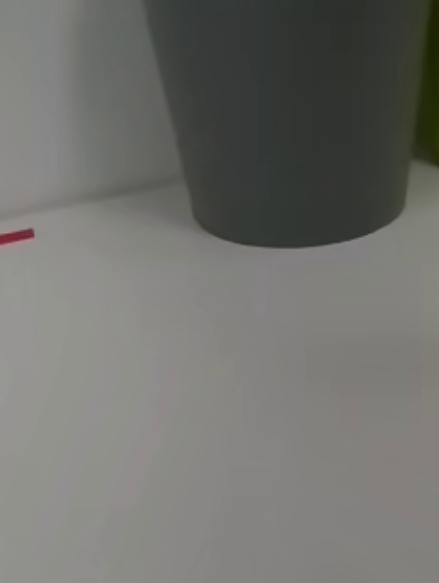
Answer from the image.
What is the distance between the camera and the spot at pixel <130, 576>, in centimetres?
Approximately 25.8 centimetres.
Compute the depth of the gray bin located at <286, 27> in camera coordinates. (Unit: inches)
16.9 inches, roughly.
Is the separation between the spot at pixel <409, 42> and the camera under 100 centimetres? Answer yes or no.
yes
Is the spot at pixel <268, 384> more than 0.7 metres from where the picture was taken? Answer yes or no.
no
